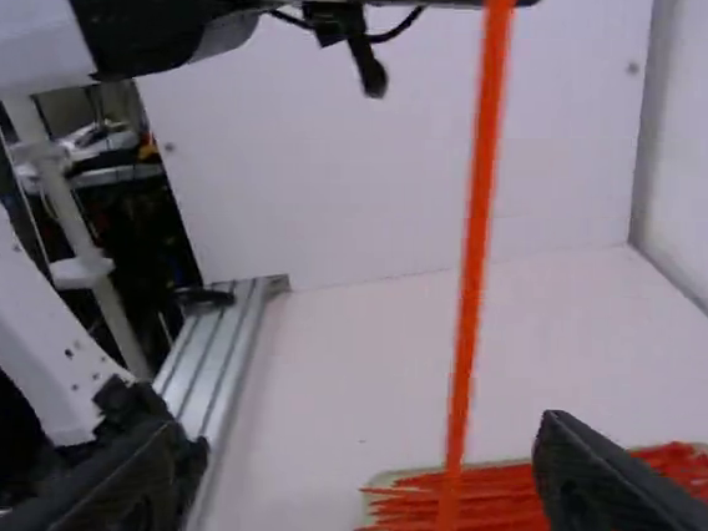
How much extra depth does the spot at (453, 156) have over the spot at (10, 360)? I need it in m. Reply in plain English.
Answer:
The spot at (453, 156) sits 0.440 meters further back.
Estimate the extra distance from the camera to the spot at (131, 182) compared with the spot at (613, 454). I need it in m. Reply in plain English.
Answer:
The spot at (131, 182) is 1.635 meters farther back.
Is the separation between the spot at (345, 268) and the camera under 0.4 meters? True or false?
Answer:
false
